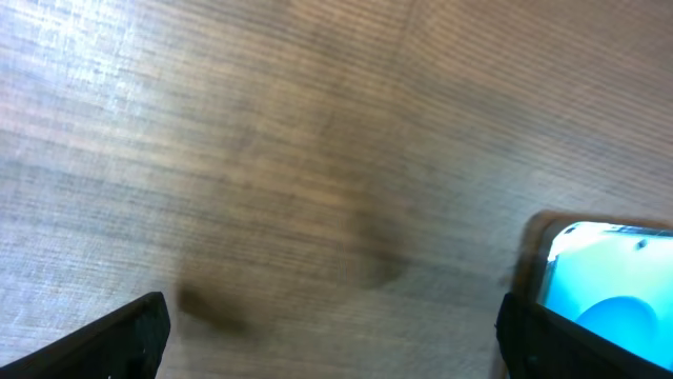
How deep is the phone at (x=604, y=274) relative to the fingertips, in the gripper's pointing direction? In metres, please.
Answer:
~0.027 metres
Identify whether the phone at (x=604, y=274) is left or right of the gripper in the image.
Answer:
Right
